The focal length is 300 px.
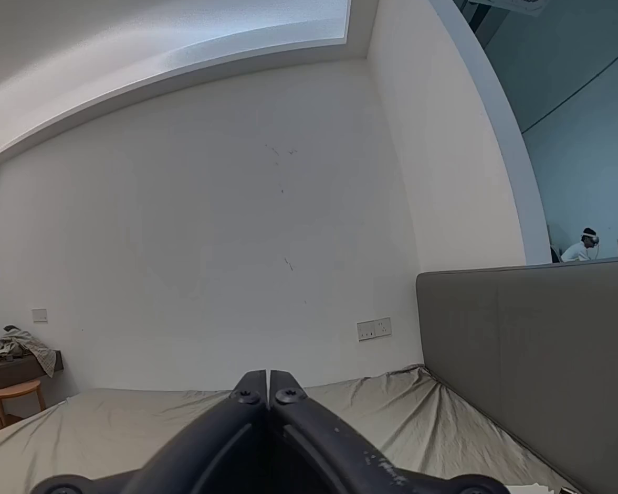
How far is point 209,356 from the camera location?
58.22 inches

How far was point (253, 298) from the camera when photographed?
151.4 cm

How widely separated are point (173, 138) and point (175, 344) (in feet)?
4.053

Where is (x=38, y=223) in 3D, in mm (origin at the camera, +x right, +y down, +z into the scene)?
(-1962, -175, 1564)

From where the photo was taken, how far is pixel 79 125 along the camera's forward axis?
5.392 feet

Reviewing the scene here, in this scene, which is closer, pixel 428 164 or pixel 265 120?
pixel 428 164

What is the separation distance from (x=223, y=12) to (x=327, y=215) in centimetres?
150.8

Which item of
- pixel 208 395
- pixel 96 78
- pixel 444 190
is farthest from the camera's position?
pixel 96 78

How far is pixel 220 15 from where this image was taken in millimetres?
1515

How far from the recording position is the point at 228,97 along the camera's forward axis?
5.398 feet

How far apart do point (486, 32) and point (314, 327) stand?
437.5cm

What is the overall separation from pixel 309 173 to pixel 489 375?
1265mm

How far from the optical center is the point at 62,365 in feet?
4.747

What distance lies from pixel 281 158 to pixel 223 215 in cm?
45.3

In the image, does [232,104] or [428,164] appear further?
[232,104]

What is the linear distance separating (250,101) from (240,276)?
1045mm

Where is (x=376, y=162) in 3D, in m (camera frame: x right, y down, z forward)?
(0.378, -0.461, 1.588)

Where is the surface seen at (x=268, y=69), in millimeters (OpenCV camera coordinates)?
(-230, -1126, 1661)

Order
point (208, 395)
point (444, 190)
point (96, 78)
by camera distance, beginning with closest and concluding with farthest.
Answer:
point (444, 190)
point (208, 395)
point (96, 78)

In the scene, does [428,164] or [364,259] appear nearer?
[428,164]

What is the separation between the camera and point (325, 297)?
1.513m

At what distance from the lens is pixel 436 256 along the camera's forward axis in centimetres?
132.4

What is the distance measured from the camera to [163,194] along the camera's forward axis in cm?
157.9
